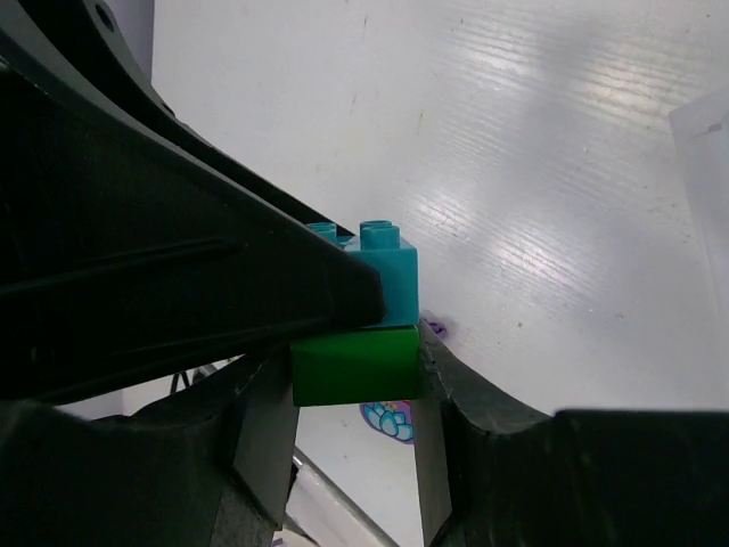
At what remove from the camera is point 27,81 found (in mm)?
80

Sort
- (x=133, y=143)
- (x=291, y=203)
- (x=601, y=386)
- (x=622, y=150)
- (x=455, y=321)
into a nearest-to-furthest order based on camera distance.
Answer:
1. (x=133, y=143)
2. (x=291, y=203)
3. (x=622, y=150)
4. (x=601, y=386)
5. (x=455, y=321)

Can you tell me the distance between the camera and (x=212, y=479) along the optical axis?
0.211ft

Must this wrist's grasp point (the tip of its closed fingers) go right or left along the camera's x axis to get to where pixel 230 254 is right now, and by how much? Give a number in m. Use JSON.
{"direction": "left", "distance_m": 0.025}

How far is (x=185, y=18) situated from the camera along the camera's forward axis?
46.1 centimetres

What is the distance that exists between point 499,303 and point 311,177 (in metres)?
0.199

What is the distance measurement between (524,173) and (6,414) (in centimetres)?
29.3

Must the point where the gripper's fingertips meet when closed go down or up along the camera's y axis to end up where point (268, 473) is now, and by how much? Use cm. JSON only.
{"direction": "down", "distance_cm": 2.4}

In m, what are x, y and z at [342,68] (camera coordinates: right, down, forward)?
(-0.025, -0.161, 0.355)

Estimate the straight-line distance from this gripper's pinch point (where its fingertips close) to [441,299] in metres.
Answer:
0.207

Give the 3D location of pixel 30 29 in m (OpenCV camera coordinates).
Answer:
(-0.065, -0.046, 0.084)

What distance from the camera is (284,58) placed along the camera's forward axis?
0.390 metres

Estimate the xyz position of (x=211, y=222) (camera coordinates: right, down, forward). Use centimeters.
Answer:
(-3.4, -1.0, 9.4)

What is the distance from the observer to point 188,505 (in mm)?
60

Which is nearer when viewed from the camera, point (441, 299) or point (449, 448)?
point (449, 448)

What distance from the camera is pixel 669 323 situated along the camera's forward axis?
0.256 metres

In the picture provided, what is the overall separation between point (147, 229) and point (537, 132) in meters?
0.250

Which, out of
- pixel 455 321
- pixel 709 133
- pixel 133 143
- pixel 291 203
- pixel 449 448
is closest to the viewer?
pixel 449 448

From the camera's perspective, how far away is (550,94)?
0.267m

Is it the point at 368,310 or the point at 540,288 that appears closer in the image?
the point at 368,310

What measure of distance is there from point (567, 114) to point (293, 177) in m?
0.244

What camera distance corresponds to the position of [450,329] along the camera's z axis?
34.9 centimetres

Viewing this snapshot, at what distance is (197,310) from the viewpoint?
9.6cm

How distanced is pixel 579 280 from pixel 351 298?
225 millimetres

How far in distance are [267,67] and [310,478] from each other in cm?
43.0

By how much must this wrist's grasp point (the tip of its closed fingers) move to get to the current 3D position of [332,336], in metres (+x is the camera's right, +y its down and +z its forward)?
(-0.005, -0.002, -0.037)

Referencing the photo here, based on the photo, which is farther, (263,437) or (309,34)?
(309,34)
